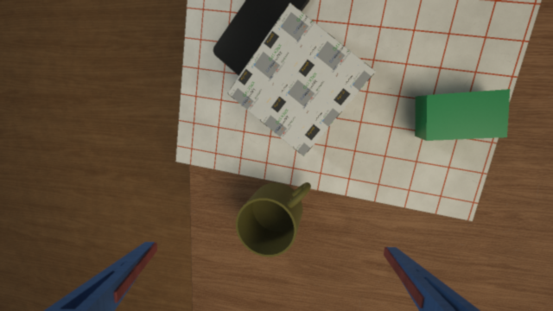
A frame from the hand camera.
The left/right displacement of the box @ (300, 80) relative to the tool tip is 3.2 cm to the right.
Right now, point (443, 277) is 42.2 cm from the gripper tips.
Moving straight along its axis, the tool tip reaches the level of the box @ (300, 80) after 22.5 cm.
